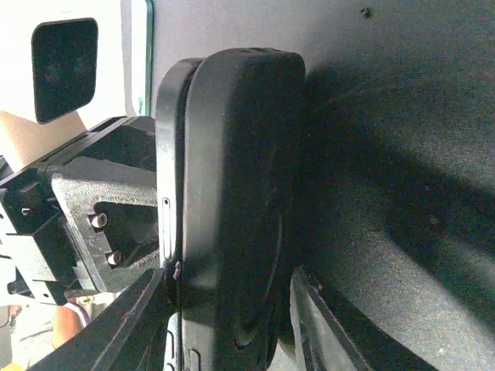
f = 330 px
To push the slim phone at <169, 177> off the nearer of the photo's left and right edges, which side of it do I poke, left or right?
Right
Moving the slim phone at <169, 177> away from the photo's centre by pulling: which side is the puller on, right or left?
Left
